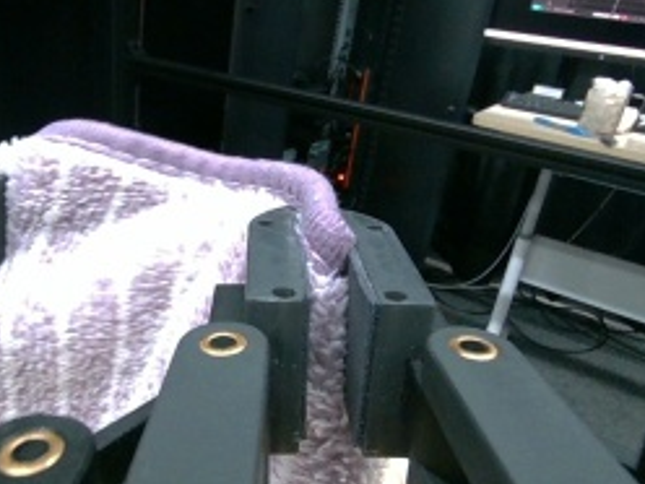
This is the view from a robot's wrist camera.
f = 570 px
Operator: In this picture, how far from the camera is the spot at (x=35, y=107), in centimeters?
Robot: 131.3 centimeters
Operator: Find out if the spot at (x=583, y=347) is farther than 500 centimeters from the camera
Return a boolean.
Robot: false
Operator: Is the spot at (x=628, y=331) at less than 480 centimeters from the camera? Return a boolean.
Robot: true
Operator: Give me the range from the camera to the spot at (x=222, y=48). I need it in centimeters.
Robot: 140.8 centimeters
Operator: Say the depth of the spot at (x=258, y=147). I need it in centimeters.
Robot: 155.5 centimeters
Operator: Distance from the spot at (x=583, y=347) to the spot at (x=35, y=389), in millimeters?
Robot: 1968 millimeters
